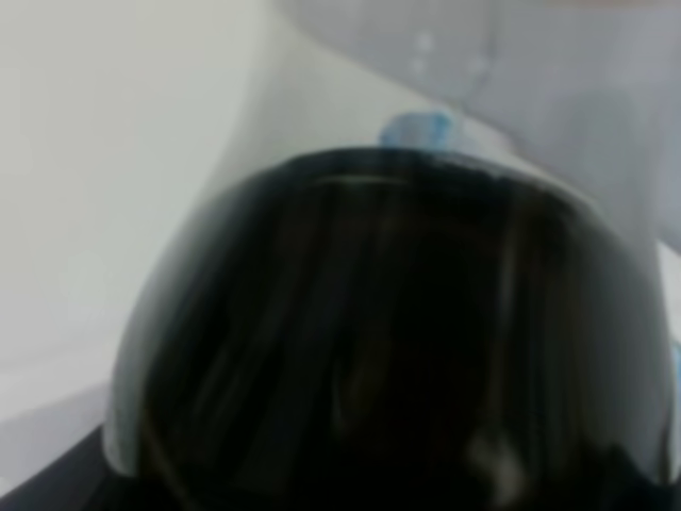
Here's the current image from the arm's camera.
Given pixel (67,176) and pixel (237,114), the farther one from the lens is pixel (237,114).
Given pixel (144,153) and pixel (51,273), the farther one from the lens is pixel (144,153).
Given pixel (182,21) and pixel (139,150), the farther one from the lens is pixel (182,21).
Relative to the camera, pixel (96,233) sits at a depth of 14.6 inches.
